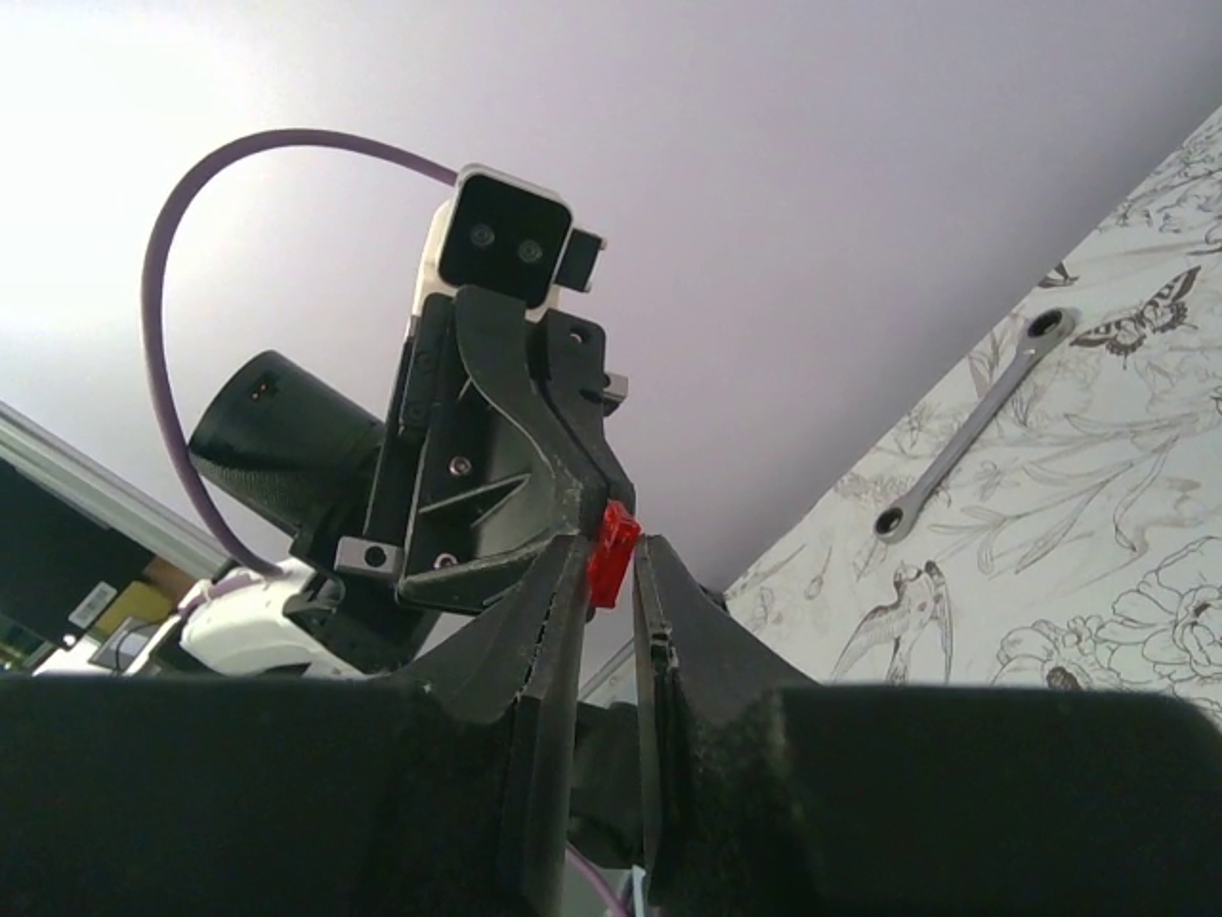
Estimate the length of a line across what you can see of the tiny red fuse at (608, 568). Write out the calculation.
Physical span ≈ 1.9 cm
Edges: (597, 607), (626, 510)
Span in pixels = √((626 - 597)² + (607 - 510)²) = 101 px
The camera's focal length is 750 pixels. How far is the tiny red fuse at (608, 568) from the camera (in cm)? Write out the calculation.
Distance from the camera = focal length × physical span / span in pixels = 750 × 1.9 / 101 = 14.1 cm
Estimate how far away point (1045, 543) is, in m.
0.474
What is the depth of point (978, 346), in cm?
66.8
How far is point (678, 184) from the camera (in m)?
0.642
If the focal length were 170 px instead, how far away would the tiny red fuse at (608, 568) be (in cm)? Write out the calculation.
Distance from the camera = focal length × physical span / span in pixels = 170 × 1.9 / 101 = 3.2 cm
